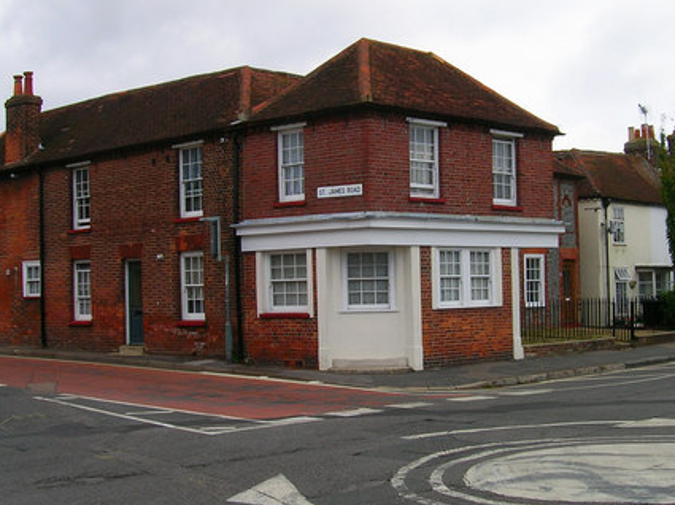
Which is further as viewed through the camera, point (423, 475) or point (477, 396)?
point (477, 396)

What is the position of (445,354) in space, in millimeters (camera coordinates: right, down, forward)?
(2563, 2428, 21773)

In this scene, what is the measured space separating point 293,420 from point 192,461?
3434mm

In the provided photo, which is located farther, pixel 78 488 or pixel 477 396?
pixel 477 396

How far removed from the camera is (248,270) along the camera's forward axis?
23150 mm

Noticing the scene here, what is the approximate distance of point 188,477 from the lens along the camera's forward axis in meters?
9.29

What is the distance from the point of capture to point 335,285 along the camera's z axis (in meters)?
21.5

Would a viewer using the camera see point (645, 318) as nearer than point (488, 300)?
No

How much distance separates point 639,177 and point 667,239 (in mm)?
5277

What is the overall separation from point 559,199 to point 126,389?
21.9m

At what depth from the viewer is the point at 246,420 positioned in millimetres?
13689

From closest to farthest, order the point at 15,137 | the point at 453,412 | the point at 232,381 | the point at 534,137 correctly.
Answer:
1. the point at 453,412
2. the point at 232,381
3. the point at 534,137
4. the point at 15,137

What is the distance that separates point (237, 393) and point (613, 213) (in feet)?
78.7

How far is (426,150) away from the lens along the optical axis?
72.5 feet

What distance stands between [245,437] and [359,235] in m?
9.61

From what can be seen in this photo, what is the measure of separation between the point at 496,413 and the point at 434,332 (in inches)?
313

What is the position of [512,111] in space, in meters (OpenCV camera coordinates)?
(4.66, -3.75, 24.28)

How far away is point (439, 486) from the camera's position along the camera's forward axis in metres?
8.34

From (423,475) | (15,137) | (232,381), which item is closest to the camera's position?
(423,475)

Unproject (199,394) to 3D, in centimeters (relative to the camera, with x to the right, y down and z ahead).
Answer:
(-258, 267, 1755)

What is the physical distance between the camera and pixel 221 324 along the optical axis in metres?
23.9

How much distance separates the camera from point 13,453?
36.7 ft

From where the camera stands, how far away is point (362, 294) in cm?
2160
